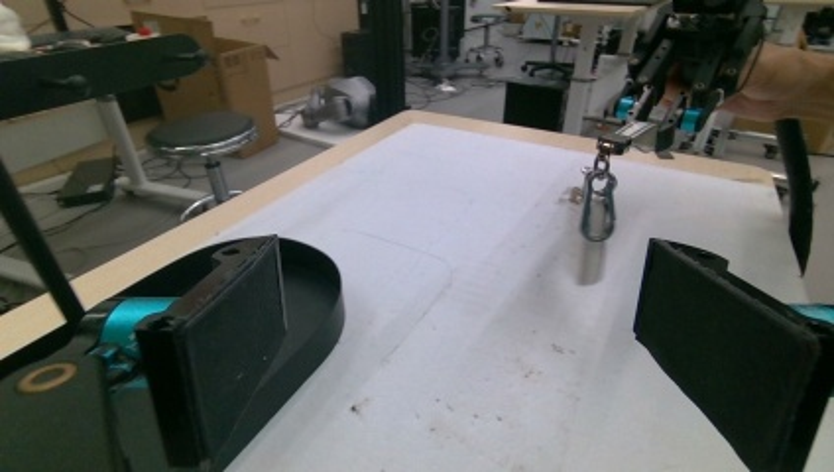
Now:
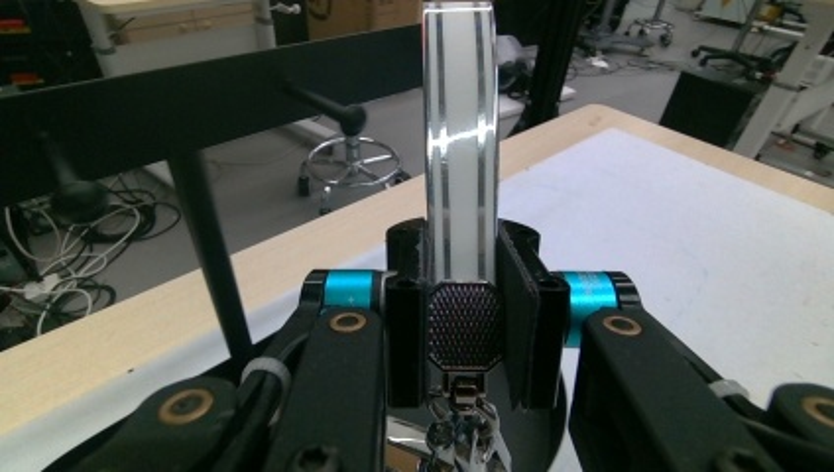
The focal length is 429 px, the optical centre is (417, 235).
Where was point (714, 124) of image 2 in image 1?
[542, 120]
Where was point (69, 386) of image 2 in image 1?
out of view
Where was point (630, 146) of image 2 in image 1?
[427, 132]
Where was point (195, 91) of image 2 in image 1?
out of view
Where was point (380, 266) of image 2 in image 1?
hidden
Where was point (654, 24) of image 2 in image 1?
[486, 50]
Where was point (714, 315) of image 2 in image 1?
[474, 225]
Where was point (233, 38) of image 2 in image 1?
[73, 120]
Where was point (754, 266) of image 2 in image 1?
[506, 190]
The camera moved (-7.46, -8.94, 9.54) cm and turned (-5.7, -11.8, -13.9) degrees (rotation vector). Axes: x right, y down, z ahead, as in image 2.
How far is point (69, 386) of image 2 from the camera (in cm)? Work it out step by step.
Same point in image 1: out of view, so can't triangulate
Depth by eye: about 26.6 cm
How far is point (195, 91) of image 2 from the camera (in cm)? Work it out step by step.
Same point in image 1: out of view, so can't triangulate
Depth by eye: about 12.4 cm
